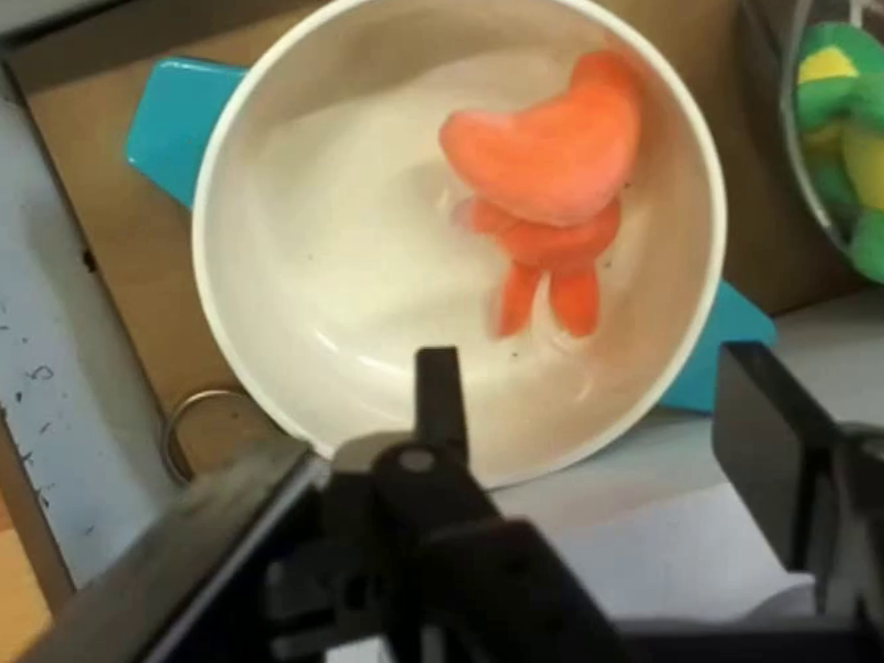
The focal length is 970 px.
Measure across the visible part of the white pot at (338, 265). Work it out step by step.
Physical span ≈ 11.9 cm
Opposite edges: (200, 170), (720, 275)
Span in the image = √((720 − 200)² + (275 − 170)²) = 530 px
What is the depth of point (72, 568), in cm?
22.8
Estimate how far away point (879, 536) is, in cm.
9.6
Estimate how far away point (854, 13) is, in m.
0.260
